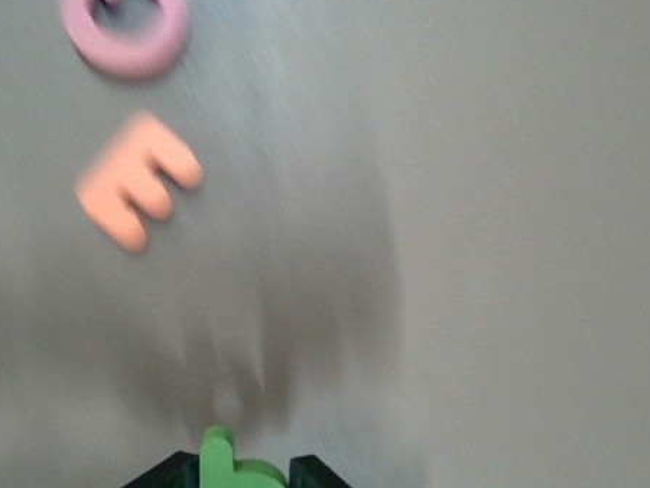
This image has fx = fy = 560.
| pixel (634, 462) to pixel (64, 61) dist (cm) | 21.1 |
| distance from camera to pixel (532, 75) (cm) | 16.8 |
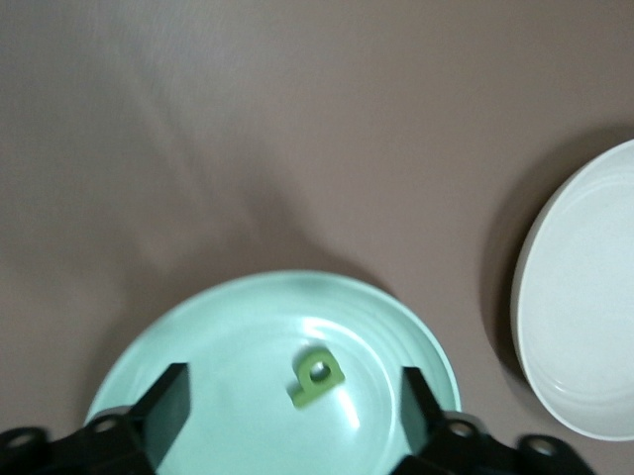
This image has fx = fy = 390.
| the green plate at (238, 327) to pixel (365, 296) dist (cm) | 7.0 |
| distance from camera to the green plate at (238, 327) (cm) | 20.5 |
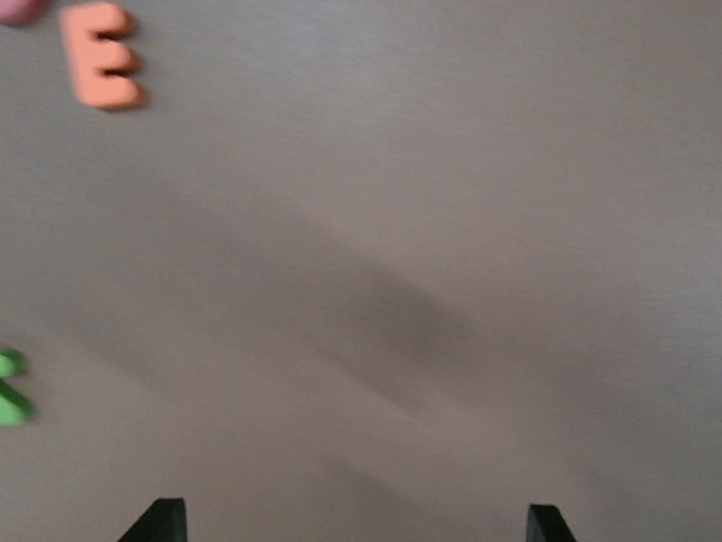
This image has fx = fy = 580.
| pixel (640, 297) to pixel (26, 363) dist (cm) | 23.6 |
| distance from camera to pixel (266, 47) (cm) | 20.1 |
